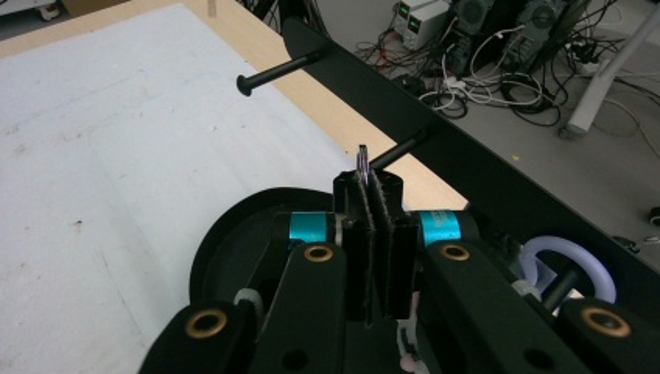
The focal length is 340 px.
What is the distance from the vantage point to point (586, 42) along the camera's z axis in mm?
1573

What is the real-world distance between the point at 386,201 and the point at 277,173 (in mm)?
263

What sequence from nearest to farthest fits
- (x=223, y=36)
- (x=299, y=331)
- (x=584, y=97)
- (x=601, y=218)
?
(x=299, y=331) < (x=223, y=36) < (x=601, y=218) < (x=584, y=97)

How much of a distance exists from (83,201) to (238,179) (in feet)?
0.481

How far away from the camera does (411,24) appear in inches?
59.05

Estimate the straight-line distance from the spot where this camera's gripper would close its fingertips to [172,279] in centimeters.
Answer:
23.0

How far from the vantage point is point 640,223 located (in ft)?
3.592

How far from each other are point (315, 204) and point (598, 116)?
1574mm

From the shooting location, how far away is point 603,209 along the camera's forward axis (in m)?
1.126

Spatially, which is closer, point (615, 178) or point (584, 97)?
point (615, 178)

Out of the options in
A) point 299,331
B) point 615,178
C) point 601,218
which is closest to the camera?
point 299,331

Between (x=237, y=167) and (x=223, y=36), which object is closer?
(x=237, y=167)

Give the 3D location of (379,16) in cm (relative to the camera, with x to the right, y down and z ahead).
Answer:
(26.1, -90.5, 179.6)

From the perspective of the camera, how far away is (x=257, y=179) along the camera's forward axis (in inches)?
13.36

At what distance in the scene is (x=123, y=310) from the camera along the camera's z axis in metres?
0.265

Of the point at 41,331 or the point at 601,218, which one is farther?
the point at 601,218

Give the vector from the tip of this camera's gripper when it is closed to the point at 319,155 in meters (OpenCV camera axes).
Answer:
(-0.020, -0.040, 0.247)

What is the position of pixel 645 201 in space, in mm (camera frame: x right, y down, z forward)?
(1071, 53, 1142)

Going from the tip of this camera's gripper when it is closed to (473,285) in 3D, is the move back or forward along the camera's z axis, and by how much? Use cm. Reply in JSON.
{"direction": "back", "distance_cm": 5.3}

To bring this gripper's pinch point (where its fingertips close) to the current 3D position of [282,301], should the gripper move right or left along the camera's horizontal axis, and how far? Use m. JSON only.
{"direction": "left", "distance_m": 0.017}

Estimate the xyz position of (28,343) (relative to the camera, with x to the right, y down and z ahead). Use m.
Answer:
(-0.224, 0.117, 0.251)

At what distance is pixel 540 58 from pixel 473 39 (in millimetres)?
341

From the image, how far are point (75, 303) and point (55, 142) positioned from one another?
192mm

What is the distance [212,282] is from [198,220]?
2.49 inches

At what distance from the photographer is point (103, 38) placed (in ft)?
1.544

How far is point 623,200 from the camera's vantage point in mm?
1147

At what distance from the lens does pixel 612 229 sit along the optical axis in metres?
1.081
